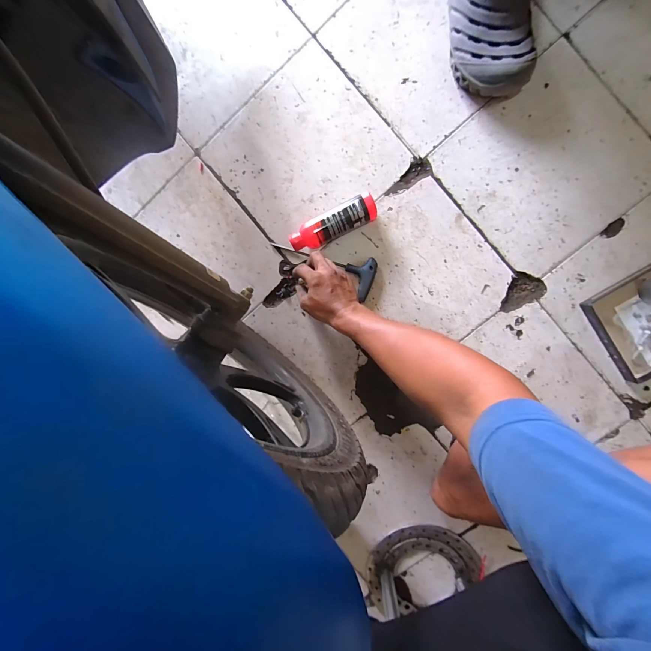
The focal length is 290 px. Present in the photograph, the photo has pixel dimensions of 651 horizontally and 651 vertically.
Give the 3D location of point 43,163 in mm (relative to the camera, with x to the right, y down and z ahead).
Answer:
(-167, -96, 173)

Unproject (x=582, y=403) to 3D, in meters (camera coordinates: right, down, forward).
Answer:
(0.466, 0.141, 0.528)

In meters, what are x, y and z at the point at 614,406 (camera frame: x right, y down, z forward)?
(0.520, 0.146, 0.525)

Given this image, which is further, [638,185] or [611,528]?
[638,185]

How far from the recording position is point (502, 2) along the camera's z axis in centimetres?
42.7

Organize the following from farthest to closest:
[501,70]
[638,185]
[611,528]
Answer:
[638,185], [501,70], [611,528]

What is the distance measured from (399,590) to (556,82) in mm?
978

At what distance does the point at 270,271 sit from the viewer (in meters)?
0.568

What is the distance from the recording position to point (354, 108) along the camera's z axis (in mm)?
529

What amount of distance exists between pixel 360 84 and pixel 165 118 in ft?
1.178

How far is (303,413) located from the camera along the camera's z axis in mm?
411

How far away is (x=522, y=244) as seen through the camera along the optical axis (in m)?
0.515

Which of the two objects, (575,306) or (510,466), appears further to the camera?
(575,306)

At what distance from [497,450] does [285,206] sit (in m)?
0.510

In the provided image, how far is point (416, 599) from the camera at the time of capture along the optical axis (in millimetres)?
585

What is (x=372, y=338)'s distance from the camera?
0.398m

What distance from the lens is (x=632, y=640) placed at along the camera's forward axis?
0.132 m

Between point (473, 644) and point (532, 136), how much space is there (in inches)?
28.01

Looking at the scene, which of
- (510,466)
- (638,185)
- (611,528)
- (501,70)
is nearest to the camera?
(611,528)

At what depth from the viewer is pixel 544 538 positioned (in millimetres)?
177

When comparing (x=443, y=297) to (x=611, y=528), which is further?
(x=443, y=297)

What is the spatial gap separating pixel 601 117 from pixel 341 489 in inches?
27.91

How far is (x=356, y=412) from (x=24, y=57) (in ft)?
2.013
